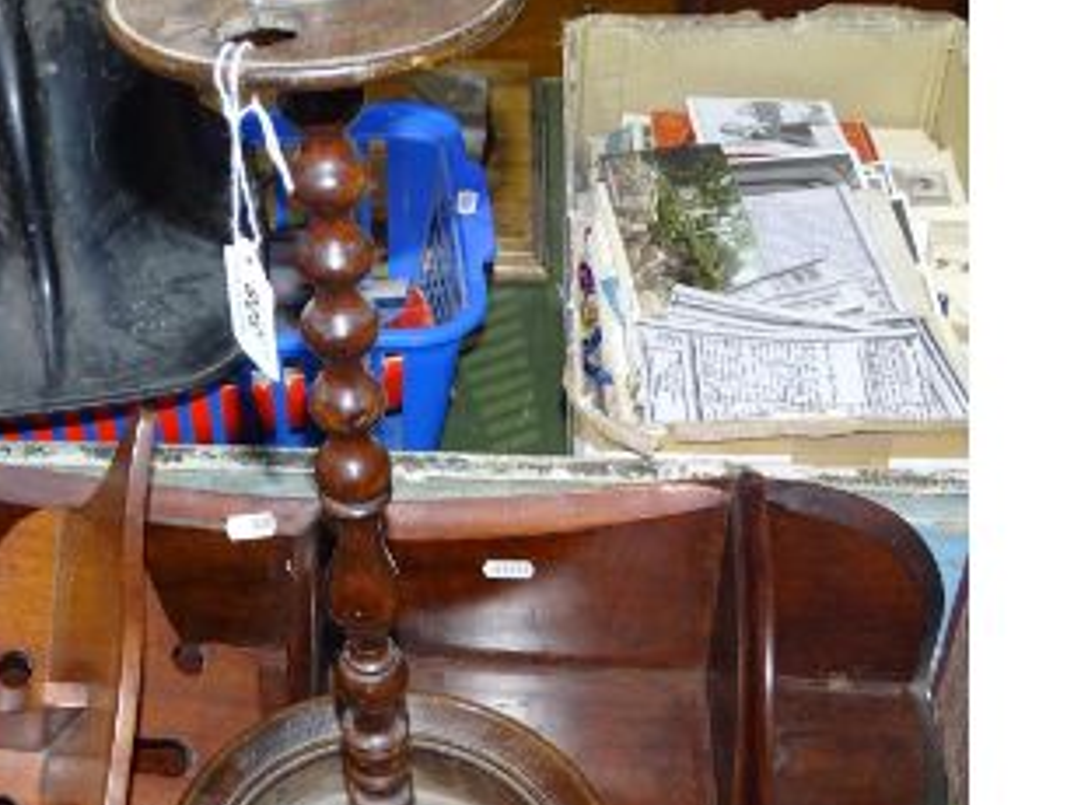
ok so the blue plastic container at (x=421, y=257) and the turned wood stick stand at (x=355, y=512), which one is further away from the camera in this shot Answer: The blue plastic container.
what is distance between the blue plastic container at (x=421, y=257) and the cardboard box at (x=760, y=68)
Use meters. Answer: About 0.32 meters.
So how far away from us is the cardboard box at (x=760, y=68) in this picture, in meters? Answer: About 1.96 meters.
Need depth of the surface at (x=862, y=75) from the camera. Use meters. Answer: About 1.96 meters.
